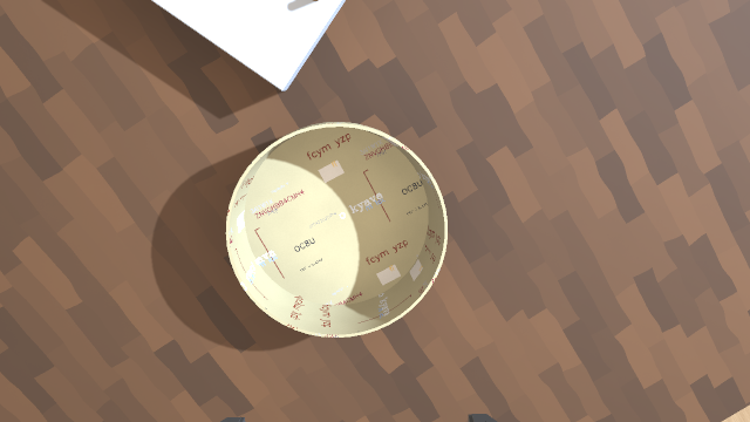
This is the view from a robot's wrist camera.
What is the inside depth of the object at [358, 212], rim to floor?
3.8cm

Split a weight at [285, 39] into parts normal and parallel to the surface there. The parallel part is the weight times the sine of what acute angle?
0 degrees

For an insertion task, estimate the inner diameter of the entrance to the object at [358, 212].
11.8cm

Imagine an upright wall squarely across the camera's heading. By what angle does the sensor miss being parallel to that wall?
77 degrees

